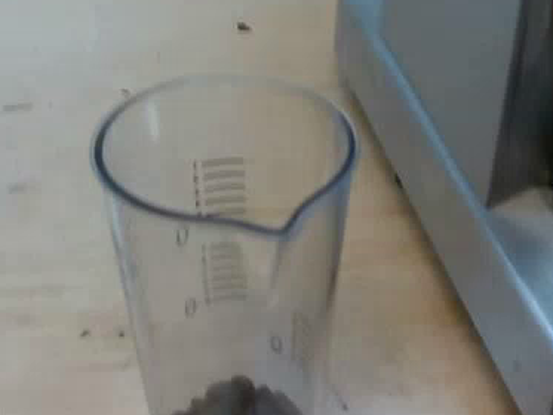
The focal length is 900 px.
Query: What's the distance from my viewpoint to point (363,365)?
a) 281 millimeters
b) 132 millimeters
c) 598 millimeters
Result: a)
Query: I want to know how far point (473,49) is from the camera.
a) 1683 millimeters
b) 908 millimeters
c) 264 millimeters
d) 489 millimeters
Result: c)
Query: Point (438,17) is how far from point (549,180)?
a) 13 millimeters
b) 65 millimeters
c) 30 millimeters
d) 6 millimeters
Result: b)
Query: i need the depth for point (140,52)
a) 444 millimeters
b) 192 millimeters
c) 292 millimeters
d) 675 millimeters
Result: a)
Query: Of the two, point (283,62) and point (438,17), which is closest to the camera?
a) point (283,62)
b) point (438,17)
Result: b)
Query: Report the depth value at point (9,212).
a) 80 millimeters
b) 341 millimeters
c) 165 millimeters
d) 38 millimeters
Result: b)
